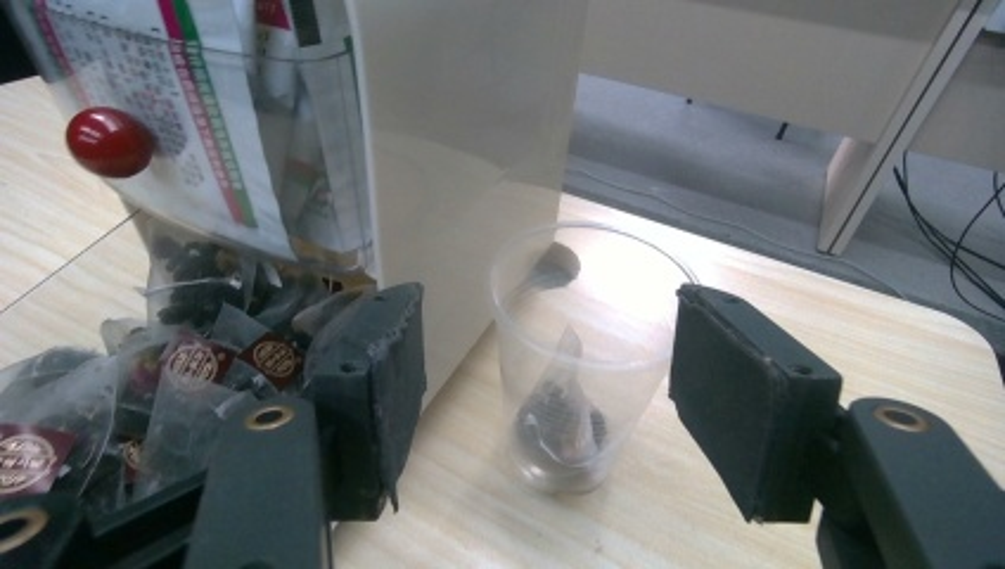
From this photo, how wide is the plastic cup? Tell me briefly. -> Probably around 49 millimeters.
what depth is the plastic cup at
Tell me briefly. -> 189 millimeters or so.
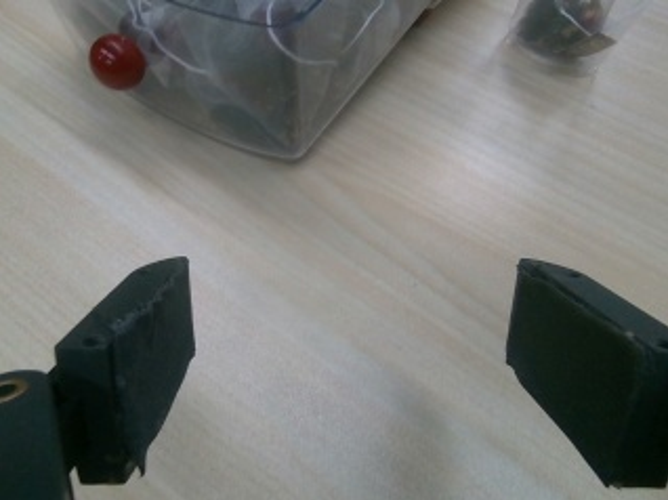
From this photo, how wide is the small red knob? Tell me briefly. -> Probably around 17 millimeters.
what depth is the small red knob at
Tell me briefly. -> 145 millimeters or so.
